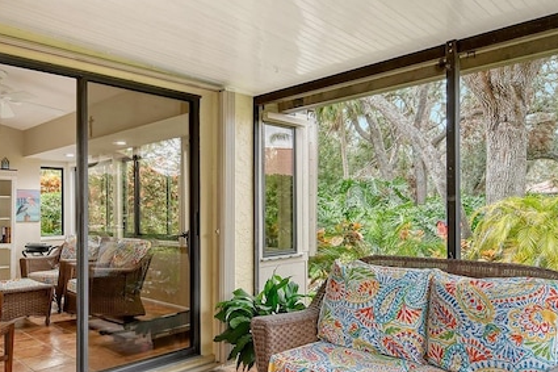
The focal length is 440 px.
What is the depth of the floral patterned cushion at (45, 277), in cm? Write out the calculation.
Opposite edges: (27, 276), (59, 269)
Actual size ~ 38.9 cm
Size in pixels = sqrt((59 - 27)**2 + (276 - 269)**2) = 33 px
Depth = focal length * actual size / size in pixels = 440 * 38.9 / 33 = 518.7 cm
